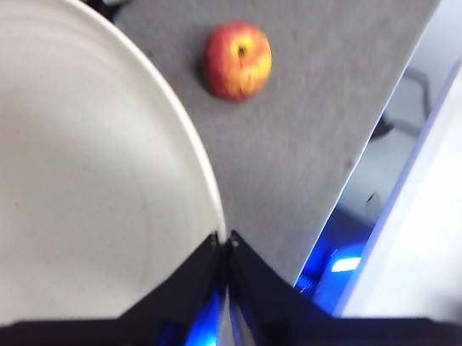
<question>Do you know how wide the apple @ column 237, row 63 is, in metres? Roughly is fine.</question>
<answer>~0.07m</answer>
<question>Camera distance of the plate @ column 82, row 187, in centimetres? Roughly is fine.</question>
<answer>~17cm</answer>
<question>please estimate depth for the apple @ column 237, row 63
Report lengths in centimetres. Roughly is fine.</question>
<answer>~40cm</answer>
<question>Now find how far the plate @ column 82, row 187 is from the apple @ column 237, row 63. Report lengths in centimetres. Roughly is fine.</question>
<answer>~26cm</answer>
